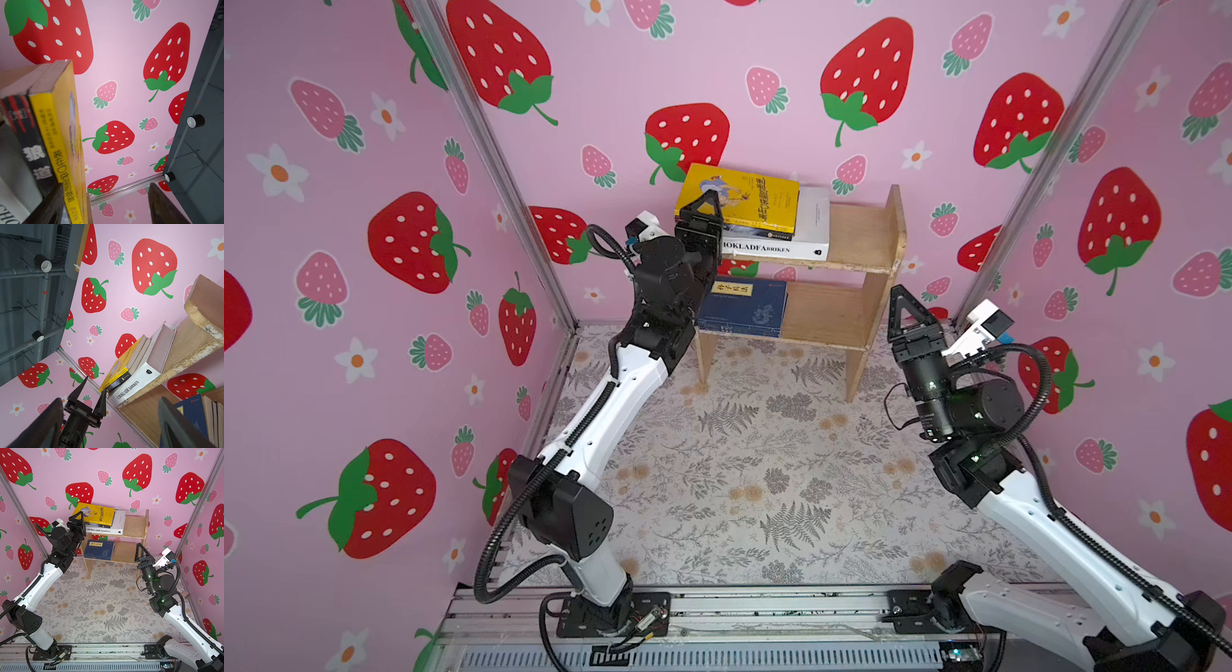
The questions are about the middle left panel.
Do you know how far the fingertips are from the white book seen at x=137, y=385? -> 237 mm
